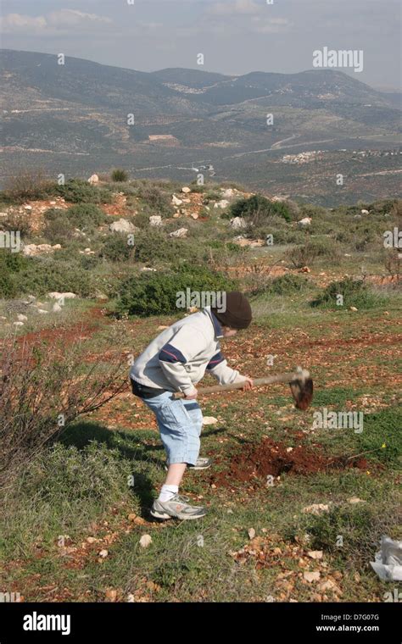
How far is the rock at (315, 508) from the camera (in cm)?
406.4
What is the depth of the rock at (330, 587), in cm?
334.8
